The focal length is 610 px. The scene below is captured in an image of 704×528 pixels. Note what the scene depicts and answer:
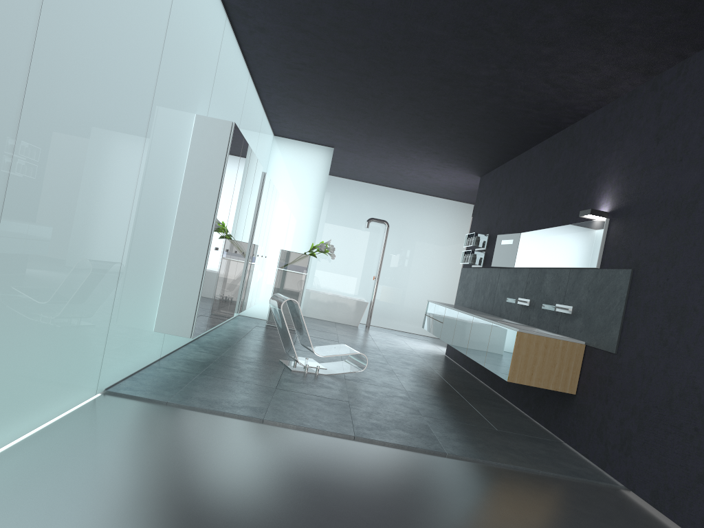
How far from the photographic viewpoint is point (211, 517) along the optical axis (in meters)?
3.06

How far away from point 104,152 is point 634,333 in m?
4.58

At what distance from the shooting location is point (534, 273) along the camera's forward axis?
27.1ft

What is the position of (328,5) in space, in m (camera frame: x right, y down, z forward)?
(-0.23, -2.60, 5.83)

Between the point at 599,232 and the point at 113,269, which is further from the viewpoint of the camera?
the point at 599,232

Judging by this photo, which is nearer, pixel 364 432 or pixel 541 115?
pixel 364 432

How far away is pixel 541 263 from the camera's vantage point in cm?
803

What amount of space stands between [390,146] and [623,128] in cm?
554

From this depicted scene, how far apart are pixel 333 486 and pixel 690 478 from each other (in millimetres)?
2555

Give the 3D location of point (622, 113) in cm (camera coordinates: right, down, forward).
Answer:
(291, -177, 657)

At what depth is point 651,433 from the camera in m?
4.88

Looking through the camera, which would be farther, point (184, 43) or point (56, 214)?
point (184, 43)

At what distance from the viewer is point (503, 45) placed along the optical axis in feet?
19.5

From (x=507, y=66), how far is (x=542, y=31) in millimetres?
975

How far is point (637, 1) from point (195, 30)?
3.70 meters

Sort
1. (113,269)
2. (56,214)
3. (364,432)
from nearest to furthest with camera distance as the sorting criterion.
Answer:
(56,214) < (113,269) < (364,432)

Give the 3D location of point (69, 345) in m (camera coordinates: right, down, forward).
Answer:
(-1.88, 0.45, 4.04)

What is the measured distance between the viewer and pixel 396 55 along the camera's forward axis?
22.2 ft

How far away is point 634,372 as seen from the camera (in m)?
5.30

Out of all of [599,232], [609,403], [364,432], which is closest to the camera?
[364,432]

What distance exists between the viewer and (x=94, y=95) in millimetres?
3675

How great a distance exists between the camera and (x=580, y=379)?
20.7ft

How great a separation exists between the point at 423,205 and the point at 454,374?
7417 mm
